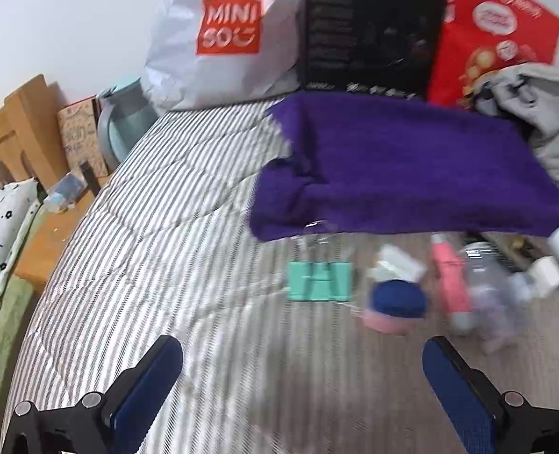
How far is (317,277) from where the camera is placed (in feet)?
0.62

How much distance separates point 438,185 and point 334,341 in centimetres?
20.1

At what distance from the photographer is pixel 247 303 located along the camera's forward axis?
194mm

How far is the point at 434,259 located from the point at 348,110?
0.23 m

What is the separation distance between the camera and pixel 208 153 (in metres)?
0.33

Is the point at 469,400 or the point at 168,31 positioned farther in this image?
the point at 168,31

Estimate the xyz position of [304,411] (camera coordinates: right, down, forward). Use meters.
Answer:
(0.013, 0.106, 0.141)

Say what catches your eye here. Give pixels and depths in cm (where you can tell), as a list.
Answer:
- black box (370, 31): 34.2 cm
- wooden headboard (3, 137)
- green binder clip (319, 281): 18.9 cm
- pink highlighter (450, 284): 18.0 cm
- purple towel (406, 170): 28.3 cm
- white Miniso bag (223, 25): 30.5 cm

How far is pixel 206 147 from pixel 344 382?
297mm

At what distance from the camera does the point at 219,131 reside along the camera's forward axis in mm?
366

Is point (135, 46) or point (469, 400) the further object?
point (135, 46)

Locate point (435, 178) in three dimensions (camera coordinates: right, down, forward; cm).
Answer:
(16.6, -5.6, 27.3)

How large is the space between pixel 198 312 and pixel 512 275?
9.62 inches

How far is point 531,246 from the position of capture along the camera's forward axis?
0.20 m

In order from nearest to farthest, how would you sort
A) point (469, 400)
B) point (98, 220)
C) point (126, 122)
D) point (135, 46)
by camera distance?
point (469, 400) < point (98, 220) < point (126, 122) < point (135, 46)

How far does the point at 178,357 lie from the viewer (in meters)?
0.10

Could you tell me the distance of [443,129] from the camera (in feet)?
1.13

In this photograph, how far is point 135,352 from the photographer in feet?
0.56
